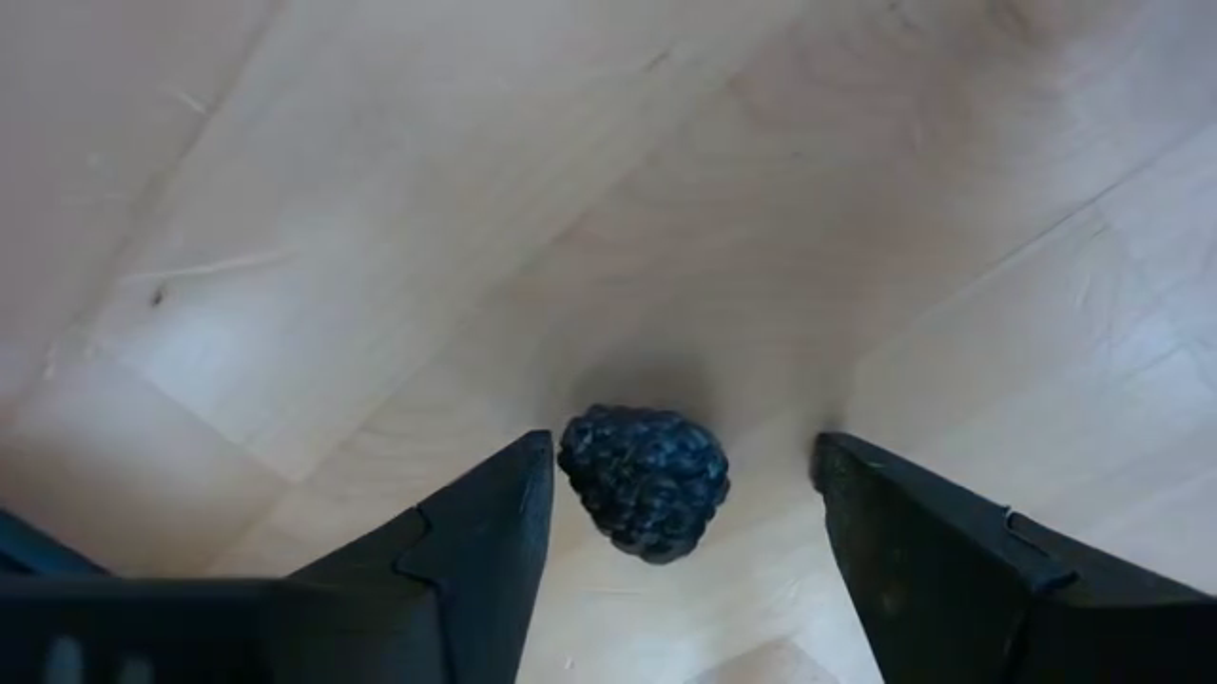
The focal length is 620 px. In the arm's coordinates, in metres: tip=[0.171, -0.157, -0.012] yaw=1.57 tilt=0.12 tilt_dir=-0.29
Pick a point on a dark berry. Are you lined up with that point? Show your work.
Dark berry: at (645, 481)
Where the gripper would land: (671, 455)
Offset right in the picture ≈ -0.004 m
Offset up in the picture ≈ -0.001 m
Picture right, in the arm's axes = (cos(yaw), sin(yaw)) = (cos(1.57), sin(1.57)) = (0.001, 1.000)
Picture up, in the arm's axes = (-sin(yaw), cos(yaw)) = (-1.000, 0.001)
Move = offset right × picture right + offset up × picture up = -0.004 × (0.001, 1.000) + (-0.001) × (-1.000, 0.001) = (0.001, -0.004) m
New position = tip + move = (0.171, -0.157) + (0.001, -0.004) = (0.172, -0.161) m
Length of the move = √(0.001² + (-0.004)²) = 0.004 m
Lined up (within 0.02 m)? 0.004 < 0.02, so yes
